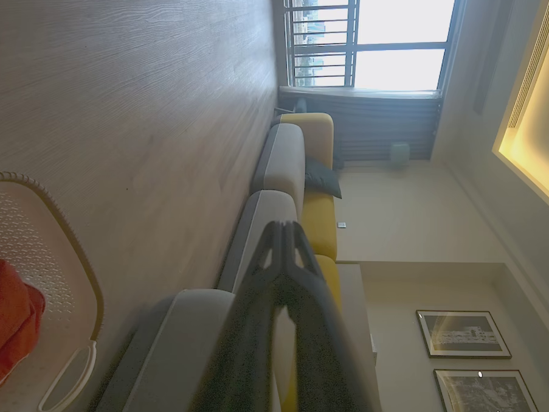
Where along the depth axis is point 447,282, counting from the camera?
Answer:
Estimated at 266.9 centimetres.
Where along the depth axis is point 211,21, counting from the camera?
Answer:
Estimated at 138.9 centimetres.
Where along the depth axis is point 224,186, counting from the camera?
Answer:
Estimated at 159.4 centimetres.
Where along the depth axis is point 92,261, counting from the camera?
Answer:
Estimated at 68.2 centimetres.
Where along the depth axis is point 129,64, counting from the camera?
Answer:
Estimated at 80.1 centimetres.
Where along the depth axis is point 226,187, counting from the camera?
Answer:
Estimated at 163.5 centimetres.
